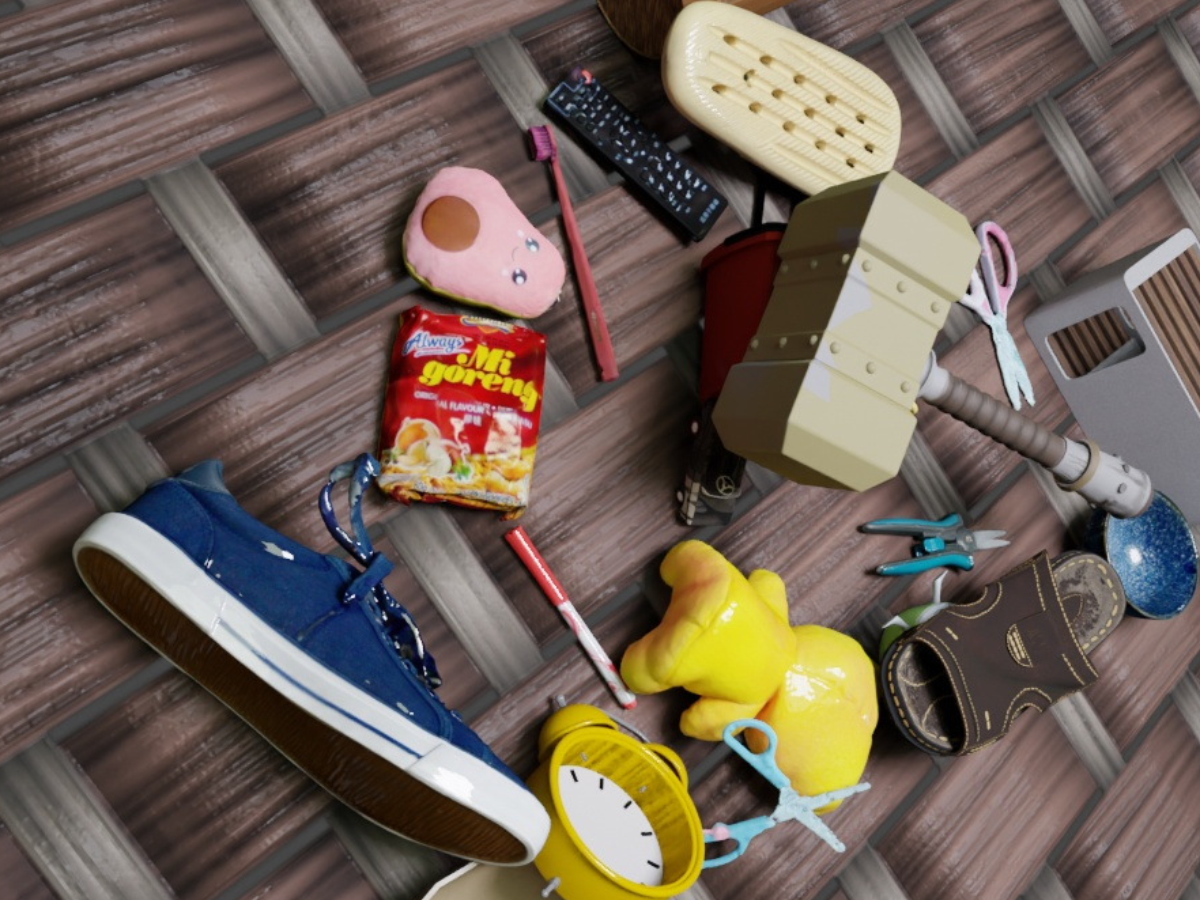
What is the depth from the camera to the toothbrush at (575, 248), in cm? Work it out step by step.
Edge pixels: (536, 125), (612, 381)
True size parallel to the image plane: about 18.8 cm
Size in pixels = sqrt((612 - 536)^2 + (381 - 125)^2) = 267 px
Focal length: about 1250 px
Depth = focal length * true size / size in pixels = 1250 * 18.8 / 267 = 88.0 cm
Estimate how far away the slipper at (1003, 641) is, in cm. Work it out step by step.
Edge pixels: (894, 721), (1121, 583)
True size parallel to the image plane: about 19.5 cm
Size in pixels = sqrt((1121 - 894)^2 + (721 - 583)^2) = 266 px
Depth = focal length * true size / size in pixels = 1250 * 19.5 / 266 = 91.6 cm
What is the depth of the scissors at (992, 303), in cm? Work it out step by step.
Edge pixels: (988, 221), (1014, 410)
True size parallel to the image plane: about 16.5 cm
Size in pixels = sqrt((1014 - 988)^2 + (410 - 221)^2) = 191 px
Depth = focal length * true size / size in pixels = 1250 * 16.5 / 191 = 108.0 cm
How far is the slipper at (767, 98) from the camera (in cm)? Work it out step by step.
Edge pixels: (668, 34), (895, 161)
True size parallel to the image plane: about 20.0 cm
Size in pixels = sqrt((895 - 668)^2 + (161 - 34)^2) = 260 px
Depth = focal length * true size / size in pixels = 1250 * 20.0 / 260 = 96.2 cm
